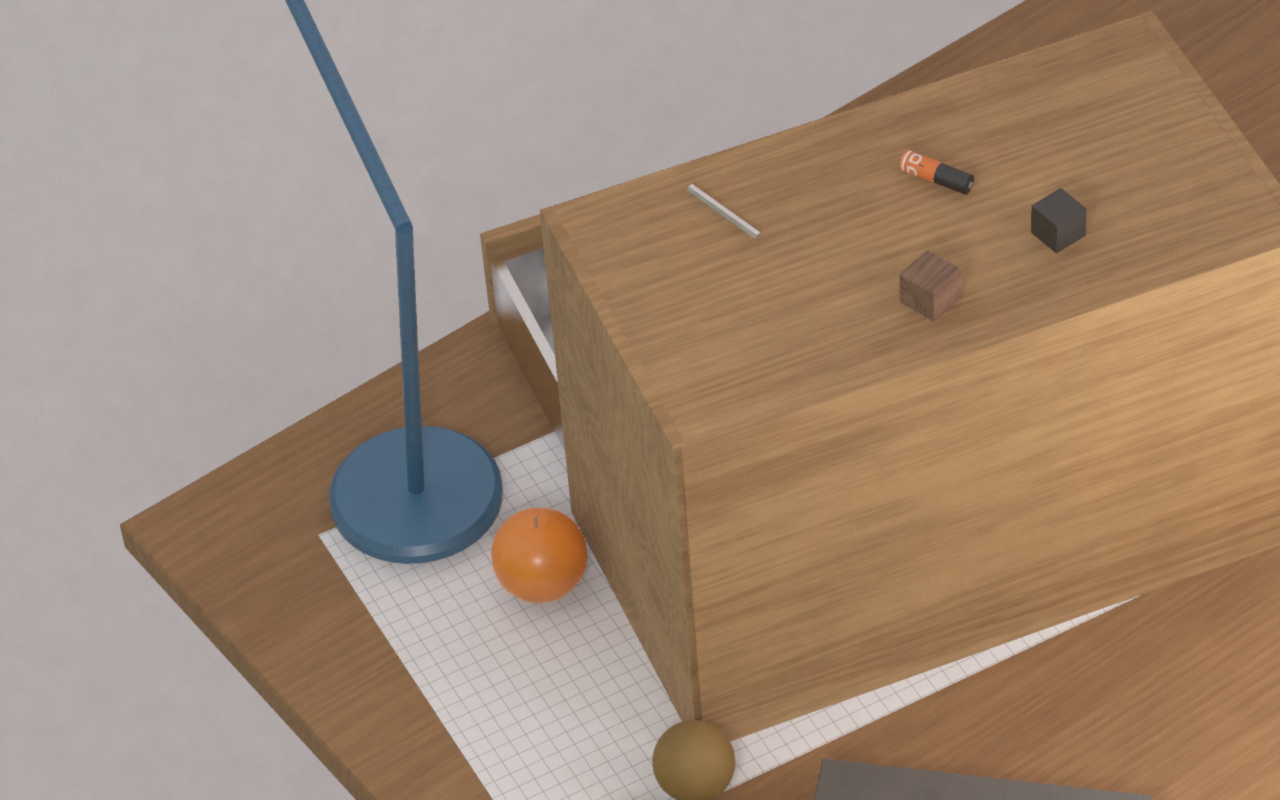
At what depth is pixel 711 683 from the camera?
2.918 meters

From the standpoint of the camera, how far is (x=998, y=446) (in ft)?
9.385

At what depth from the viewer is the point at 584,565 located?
9.991 ft

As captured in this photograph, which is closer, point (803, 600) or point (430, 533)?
point (803, 600)

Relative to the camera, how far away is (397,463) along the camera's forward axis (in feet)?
10.297

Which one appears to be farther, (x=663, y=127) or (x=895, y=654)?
(x=663, y=127)

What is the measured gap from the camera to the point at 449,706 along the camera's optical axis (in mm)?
3007

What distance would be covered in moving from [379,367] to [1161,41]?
163.7 centimetres

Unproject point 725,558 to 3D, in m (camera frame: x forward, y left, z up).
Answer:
(2.831, -0.056, -0.104)

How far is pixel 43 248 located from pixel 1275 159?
1711mm

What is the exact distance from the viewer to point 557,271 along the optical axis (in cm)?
290.1

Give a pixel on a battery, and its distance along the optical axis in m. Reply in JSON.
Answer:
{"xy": [936, 172], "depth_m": 2.877}

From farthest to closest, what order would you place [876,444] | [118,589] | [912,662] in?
[118,589]
[912,662]
[876,444]

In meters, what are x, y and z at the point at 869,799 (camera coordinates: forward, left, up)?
(2.883, -0.153, -0.267)

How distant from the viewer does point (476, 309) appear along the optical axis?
14.806ft

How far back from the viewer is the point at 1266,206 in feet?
9.369

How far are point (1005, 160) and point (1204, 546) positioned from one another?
33.0cm

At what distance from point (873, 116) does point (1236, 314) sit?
0.283m
